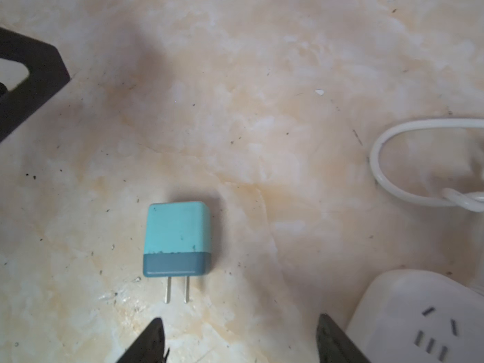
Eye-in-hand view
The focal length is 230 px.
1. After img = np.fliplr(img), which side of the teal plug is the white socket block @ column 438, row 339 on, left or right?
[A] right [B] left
[B] left
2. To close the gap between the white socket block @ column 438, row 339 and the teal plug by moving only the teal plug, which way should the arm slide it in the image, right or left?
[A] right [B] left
[A] right
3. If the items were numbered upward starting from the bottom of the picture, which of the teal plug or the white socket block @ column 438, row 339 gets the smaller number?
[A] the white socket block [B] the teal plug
[A] the white socket block
